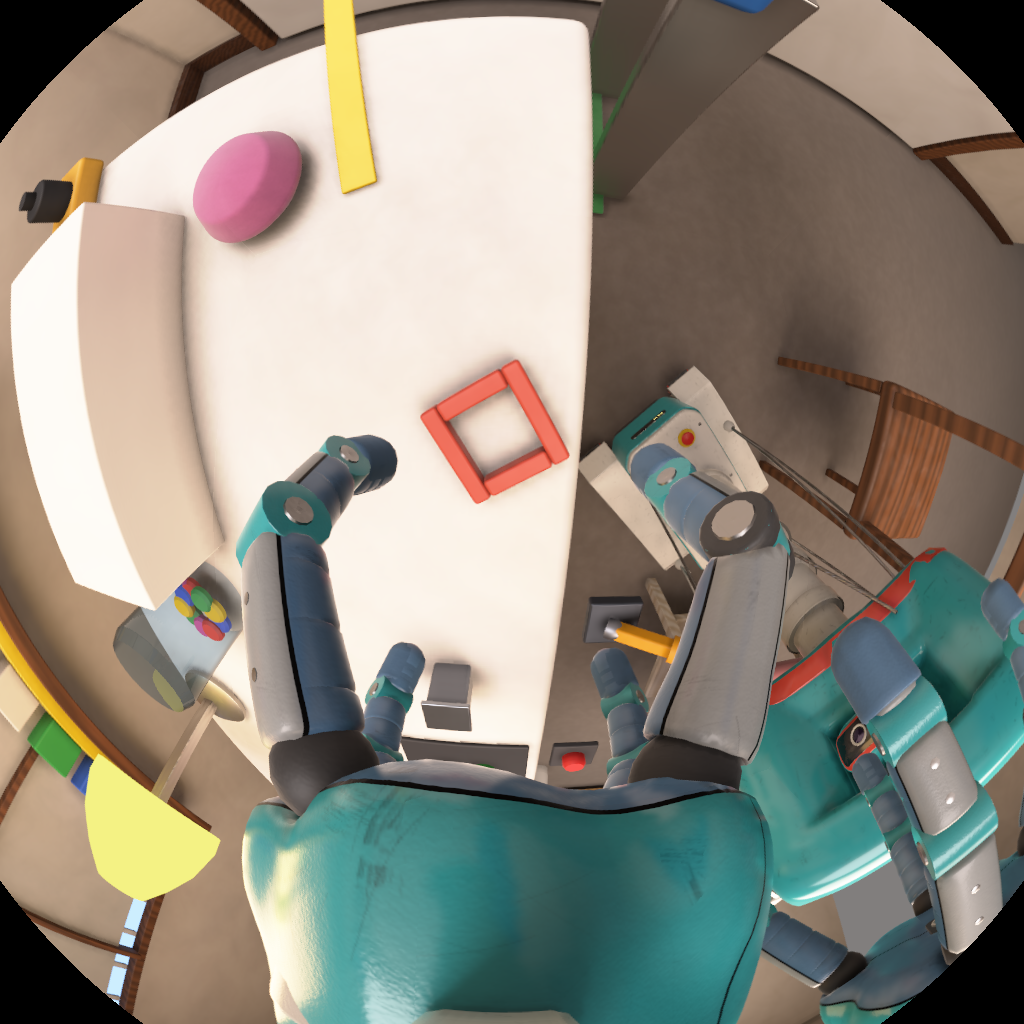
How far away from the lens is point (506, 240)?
22.8 centimetres

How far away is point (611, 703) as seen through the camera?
0.123m

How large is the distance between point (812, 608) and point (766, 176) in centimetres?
127.7

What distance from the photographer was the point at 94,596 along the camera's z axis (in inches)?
25.71

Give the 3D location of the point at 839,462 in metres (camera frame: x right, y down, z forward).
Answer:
(1.281, -0.194, 1.091)

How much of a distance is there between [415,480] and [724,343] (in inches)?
42.15

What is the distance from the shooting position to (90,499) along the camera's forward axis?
0.180 metres

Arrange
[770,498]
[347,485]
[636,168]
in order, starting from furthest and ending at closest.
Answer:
[770,498] → [636,168] → [347,485]

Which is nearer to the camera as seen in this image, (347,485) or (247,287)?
(347,485)

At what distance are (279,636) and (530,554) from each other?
1.006 ft

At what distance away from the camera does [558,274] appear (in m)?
0.240

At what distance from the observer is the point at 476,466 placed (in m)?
0.301

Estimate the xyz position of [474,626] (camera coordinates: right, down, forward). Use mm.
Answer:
(-39, 120, 386)

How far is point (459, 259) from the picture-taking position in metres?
0.235

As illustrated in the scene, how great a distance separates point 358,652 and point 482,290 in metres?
0.406

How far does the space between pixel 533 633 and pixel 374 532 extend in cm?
19.4

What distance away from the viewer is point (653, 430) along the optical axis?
2.797ft

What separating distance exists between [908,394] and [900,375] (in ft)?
2.802

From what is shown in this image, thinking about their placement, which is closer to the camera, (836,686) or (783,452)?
(836,686)

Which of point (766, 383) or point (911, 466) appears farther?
point (766, 383)

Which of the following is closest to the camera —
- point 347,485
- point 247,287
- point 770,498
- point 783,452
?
point 347,485

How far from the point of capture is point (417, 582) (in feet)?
1.187

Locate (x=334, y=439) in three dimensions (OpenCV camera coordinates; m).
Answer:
(-0.043, -0.017, 0.084)
